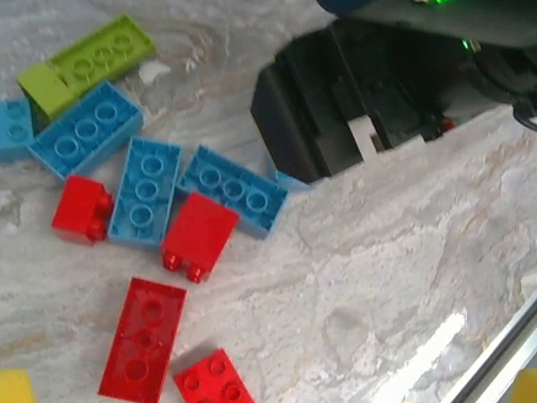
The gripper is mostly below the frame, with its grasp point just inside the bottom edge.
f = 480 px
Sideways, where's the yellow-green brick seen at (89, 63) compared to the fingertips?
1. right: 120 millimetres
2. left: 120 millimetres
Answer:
2. left: 120 millimetres
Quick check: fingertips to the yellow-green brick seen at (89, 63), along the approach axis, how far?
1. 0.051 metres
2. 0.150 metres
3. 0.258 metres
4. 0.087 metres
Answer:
3. 0.258 metres
